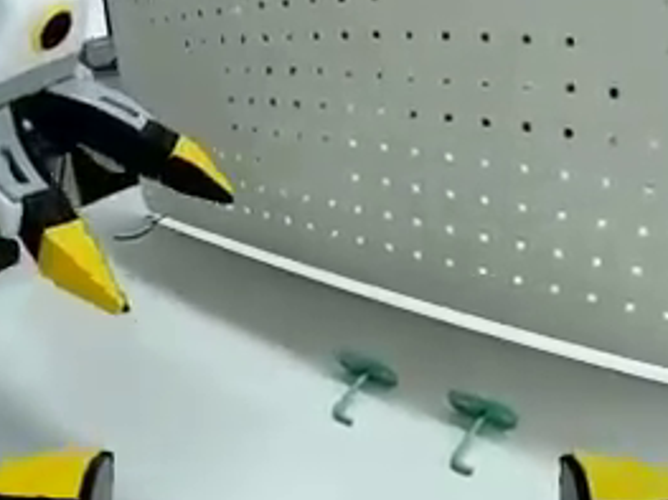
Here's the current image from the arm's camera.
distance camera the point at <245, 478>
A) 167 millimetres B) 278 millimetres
B
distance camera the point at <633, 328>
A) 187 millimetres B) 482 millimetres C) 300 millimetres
C
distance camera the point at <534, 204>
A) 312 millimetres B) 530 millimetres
A
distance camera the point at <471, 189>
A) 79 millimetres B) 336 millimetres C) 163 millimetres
B
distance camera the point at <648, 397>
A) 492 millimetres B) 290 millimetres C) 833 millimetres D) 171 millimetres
B
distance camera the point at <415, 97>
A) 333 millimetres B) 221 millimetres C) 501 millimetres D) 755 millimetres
A
